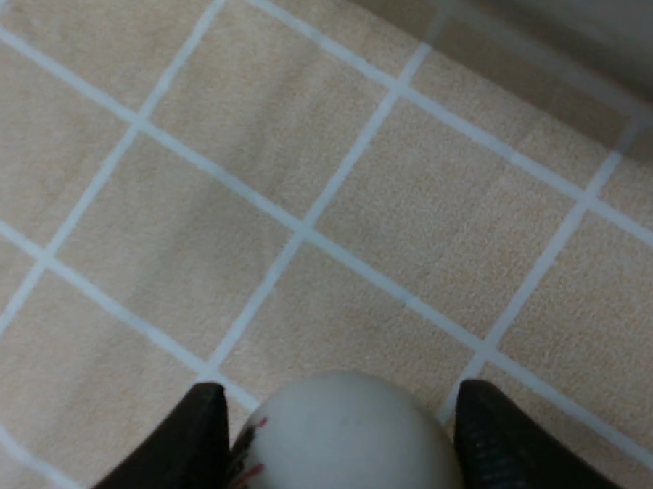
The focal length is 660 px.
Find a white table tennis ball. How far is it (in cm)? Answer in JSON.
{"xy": [341, 447], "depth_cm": 9.6}
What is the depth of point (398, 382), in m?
0.142
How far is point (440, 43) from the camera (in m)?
0.147
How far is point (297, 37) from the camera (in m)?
0.153
